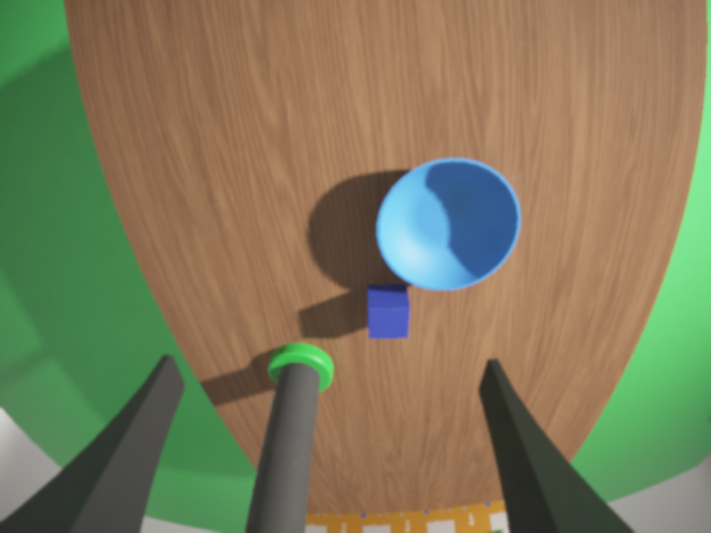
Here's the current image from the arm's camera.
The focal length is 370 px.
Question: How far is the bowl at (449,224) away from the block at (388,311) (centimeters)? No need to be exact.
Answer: 11 cm

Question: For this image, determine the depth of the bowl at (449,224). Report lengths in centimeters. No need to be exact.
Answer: 38 cm

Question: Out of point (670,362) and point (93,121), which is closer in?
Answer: point (93,121)

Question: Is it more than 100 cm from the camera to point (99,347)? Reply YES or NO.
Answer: YES

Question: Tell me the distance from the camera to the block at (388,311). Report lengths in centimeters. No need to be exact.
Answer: 39 cm

